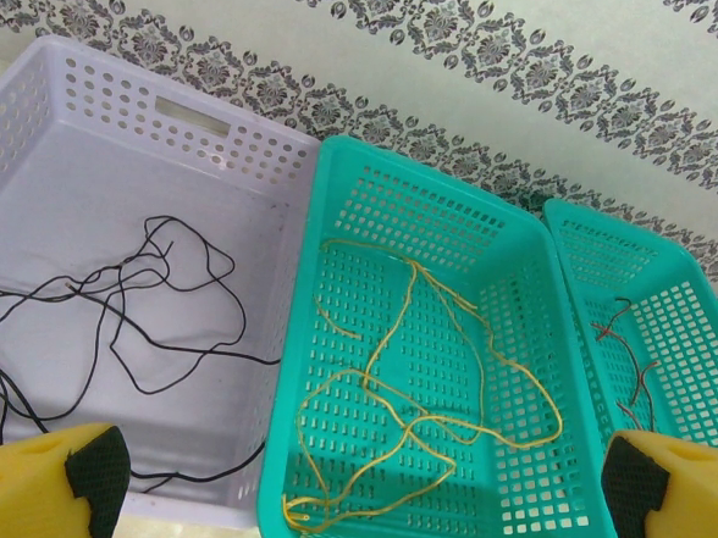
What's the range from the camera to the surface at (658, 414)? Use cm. about 57.7 cm
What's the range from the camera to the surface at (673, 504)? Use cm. about 7.4 cm
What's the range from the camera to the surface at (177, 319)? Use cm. about 39.2 cm
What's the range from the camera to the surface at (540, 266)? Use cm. about 48.9 cm
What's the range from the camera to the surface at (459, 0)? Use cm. about 42.3 cm
